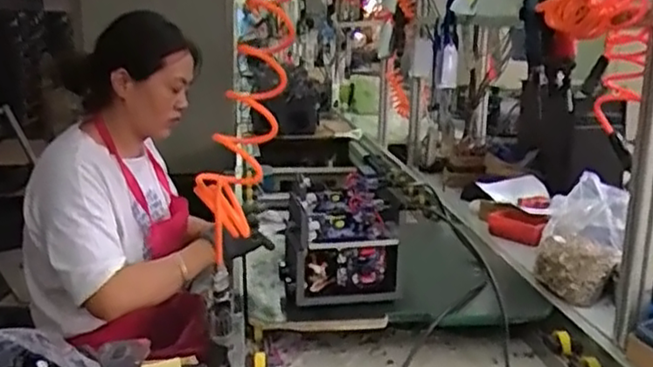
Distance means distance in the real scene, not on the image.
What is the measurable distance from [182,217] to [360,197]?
0.378 m

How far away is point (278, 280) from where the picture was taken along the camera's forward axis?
1450mm

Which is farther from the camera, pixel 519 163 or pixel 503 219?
pixel 519 163

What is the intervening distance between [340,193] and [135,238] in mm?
453

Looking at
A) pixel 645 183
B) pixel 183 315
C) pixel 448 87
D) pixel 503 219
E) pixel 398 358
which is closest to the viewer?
pixel 645 183

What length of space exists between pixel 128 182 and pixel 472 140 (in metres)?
1.569

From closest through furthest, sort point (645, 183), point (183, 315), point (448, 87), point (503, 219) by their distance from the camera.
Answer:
1. point (645, 183)
2. point (183, 315)
3. point (503, 219)
4. point (448, 87)

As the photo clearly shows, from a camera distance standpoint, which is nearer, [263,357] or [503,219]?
[263,357]

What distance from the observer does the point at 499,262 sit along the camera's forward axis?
1684mm

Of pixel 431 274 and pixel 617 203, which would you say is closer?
pixel 617 203

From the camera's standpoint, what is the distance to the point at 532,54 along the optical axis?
4.613 ft

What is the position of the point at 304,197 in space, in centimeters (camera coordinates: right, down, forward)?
(-4.6, 3.1, 145.3)

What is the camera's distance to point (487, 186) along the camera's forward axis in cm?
194.8

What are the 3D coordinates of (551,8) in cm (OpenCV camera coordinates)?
(36.6, -28.6, 112.1)

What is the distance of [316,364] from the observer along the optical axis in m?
1.270

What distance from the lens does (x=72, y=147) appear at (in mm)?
1270

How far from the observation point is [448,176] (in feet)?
7.606

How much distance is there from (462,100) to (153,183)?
1.460 meters

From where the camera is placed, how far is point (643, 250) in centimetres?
112.4

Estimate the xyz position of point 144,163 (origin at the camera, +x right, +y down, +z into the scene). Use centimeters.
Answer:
(-36.5, -3.9, 138.2)

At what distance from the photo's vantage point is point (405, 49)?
2643mm

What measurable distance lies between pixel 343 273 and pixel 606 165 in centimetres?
99.3

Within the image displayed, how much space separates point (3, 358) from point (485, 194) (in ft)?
4.634
